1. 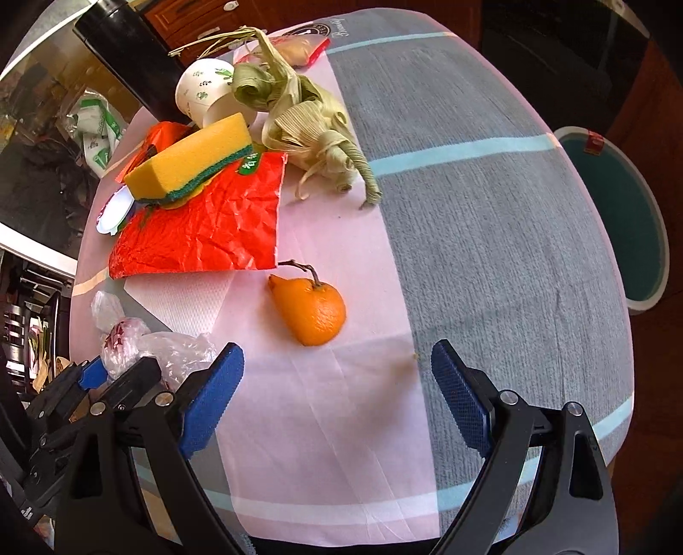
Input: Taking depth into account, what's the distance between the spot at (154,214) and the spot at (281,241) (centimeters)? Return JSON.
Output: {"estimate_cm": 9.7}
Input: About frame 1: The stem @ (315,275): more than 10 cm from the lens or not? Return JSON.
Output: {"estimate": true}
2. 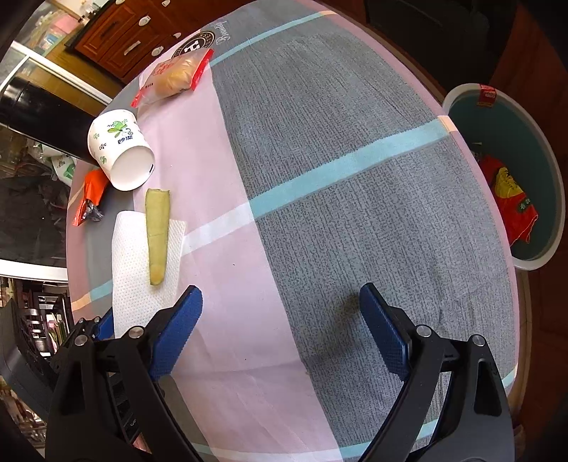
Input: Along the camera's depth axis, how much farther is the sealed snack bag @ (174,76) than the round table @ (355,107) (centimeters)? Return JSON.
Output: {"estimate_cm": 4.7}
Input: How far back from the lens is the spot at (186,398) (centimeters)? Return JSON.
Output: {"estimate_cm": 14.5}
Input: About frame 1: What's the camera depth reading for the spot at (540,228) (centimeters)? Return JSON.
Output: {"estimate_cm": 12.5}
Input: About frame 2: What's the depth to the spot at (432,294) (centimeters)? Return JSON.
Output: {"estimate_cm": 10.4}
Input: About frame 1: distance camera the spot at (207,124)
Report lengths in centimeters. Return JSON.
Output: {"estimate_cm": 17.3}
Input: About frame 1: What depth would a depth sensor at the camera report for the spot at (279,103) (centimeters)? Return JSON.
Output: {"estimate_cm": 15.0}
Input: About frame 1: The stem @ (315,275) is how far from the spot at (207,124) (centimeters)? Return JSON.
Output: {"estimate_cm": 16.0}
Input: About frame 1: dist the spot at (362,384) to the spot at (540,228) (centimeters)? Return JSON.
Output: {"estimate_cm": 14.1}
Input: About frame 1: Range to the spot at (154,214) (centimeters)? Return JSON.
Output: {"estimate_cm": 14.8}
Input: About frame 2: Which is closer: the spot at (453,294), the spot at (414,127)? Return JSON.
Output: {"estimate": "spot at (453,294)"}
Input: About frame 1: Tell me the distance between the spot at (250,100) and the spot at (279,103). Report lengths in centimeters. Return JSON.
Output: {"estimate_cm": 3.1}
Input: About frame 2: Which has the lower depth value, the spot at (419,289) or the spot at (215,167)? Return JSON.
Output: {"estimate": "spot at (419,289)"}
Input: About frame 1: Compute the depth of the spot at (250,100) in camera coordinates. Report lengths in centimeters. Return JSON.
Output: {"estimate_cm": 15.9}
